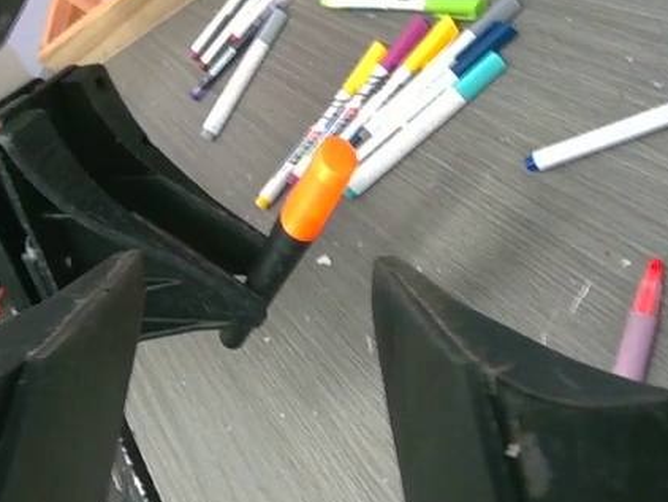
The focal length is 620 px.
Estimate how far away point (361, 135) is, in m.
0.404
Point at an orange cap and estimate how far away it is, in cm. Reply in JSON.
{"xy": [314, 198], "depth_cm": 22.2}
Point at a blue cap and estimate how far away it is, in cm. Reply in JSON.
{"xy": [489, 65], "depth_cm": 35.7}
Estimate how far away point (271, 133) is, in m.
0.475
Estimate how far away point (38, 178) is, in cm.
22.1
